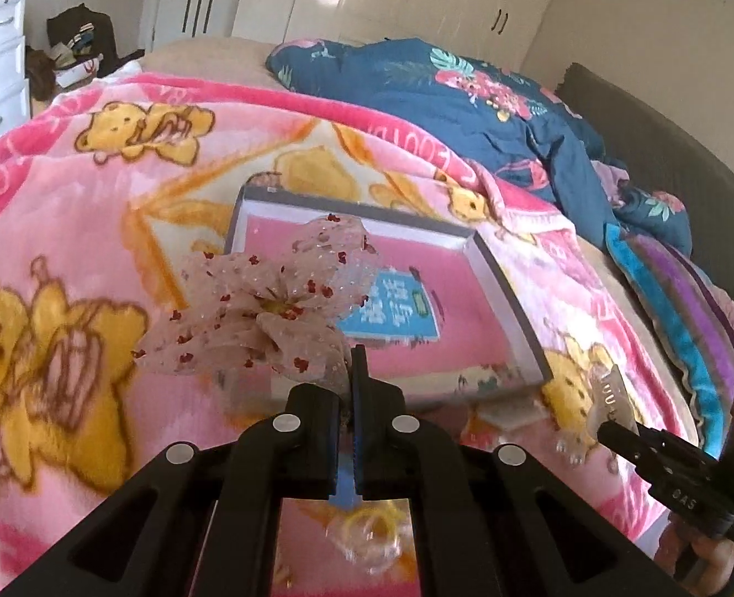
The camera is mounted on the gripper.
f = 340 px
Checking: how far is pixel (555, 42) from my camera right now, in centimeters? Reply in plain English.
The camera is separated from pixel (555, 42) by 188.0 centimeters.
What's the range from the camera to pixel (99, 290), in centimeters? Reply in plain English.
From the viewpoint of this photo, pixel (99, 290) is 22.0 centimeters away.
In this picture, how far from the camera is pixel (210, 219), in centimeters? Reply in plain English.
Along the camera's viewing axis, pixel (210, 219) is 32.3 centimeters out.
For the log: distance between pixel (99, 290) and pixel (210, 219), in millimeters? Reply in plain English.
Straight-line distance, pixel (99, 290) to pixel (210, 219): 143 millimeters.
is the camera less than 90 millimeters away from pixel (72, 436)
Nope
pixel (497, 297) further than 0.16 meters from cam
Yep
